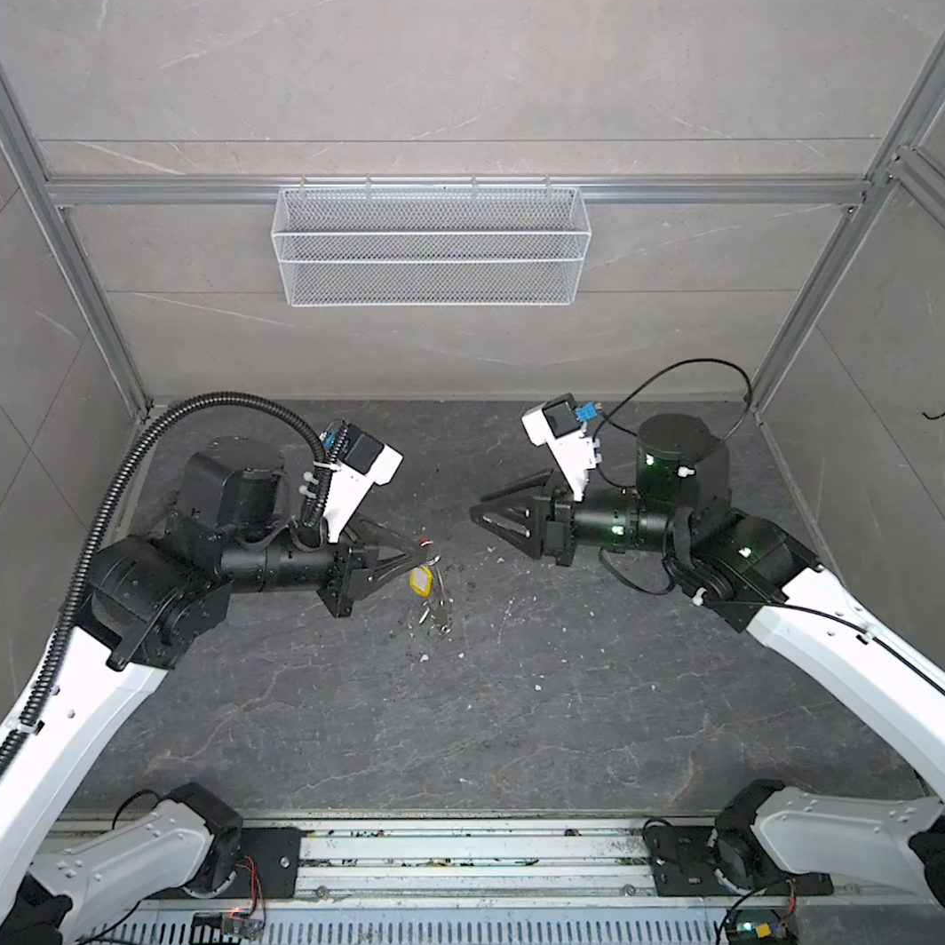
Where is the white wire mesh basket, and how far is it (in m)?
(471, 254), 0.900 m
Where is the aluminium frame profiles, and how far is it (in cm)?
(907, 170), 87.3 cm
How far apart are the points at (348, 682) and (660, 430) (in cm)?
57.1
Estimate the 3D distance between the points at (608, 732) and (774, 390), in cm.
74.4
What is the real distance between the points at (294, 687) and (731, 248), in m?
0.94
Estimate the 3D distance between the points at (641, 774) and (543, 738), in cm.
12.6
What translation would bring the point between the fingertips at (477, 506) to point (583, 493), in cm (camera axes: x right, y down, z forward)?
9.3, -1.7, -5.5
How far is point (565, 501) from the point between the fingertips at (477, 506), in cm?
11.0
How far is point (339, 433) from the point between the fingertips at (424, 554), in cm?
15.5
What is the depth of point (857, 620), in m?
0.47
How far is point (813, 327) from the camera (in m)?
1.11
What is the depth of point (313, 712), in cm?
86.6
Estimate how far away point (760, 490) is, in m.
1.11
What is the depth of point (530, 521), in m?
0.60
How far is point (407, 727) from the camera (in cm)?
85.2
